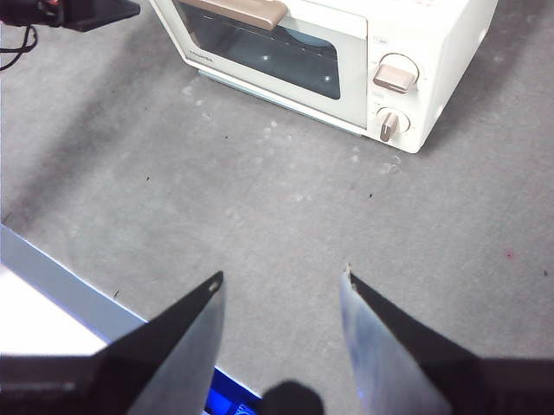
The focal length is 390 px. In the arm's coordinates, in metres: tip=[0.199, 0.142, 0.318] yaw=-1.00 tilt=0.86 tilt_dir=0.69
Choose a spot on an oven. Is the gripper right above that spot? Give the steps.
Oven: at (346, 53)
Where the gripper would land: (322, 368)
Gap right in the picture ≈ 0.041 m
Gap up in the picture ≈ 0.265 m
Picture right, in the arm's axes = (cos(yaw), sin(yaw)) = (cos(-1.00), sin(-1.00)) = (0.540, -0.841)
Picture up, in the arm's axes = (-sin(yaw), cos(yaw)) = (0.841, 0.540)
Move = gap right × picture right + gap up × picture up = 0.041 × (0.540, -0.841) + 0.265 × (0.841, 0.540) = (0.245, 0.109) m
Target = tip + move = (0.199, 0.142) + (0.245, 0.109) = (0.444, 0.251) m
Distance to move = √(0.245² + 0.109²) = 0.268 m
Lined up (within 0.02 m)? 0.268 ≥ 0.02, so no
